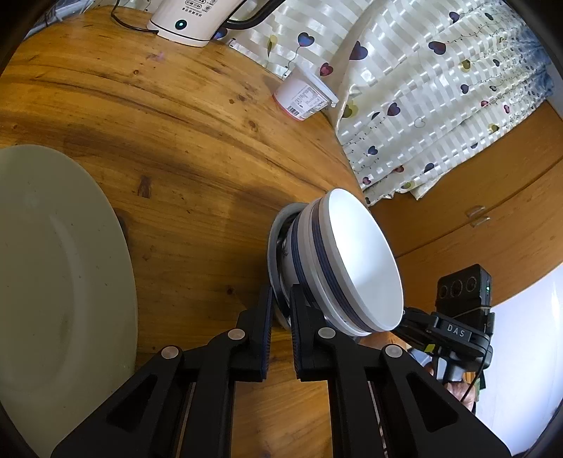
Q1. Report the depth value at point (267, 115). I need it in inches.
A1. That's 12.3 inches.

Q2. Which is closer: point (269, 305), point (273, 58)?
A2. Closer: point (269, 305)

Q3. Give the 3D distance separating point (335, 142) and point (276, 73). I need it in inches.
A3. About 10.7 inches apart.

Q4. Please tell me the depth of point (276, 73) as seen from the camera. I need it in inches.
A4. It's roughly 19.5 inches from the lens.

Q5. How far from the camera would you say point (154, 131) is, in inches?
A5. Roughly 5.9 inches from the viewpoint.

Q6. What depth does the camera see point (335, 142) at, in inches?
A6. Looks like 20.6 inches.

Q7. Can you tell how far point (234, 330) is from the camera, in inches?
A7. Around 3.1 inches.

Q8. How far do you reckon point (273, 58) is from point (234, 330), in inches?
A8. I get 25.4 inches.

